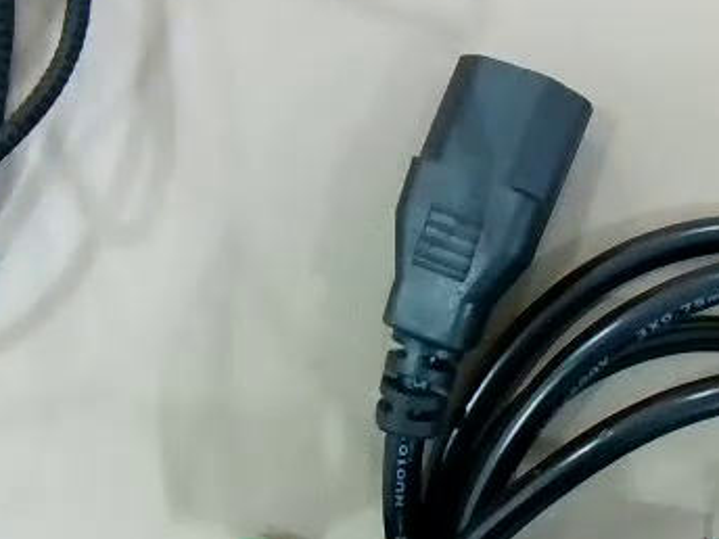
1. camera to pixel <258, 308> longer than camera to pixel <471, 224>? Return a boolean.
True
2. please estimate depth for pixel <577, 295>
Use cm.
12
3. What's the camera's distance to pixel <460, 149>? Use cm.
12
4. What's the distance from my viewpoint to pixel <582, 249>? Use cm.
13
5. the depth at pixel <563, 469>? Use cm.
12
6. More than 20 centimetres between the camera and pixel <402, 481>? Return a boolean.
False
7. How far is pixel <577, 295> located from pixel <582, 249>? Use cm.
1
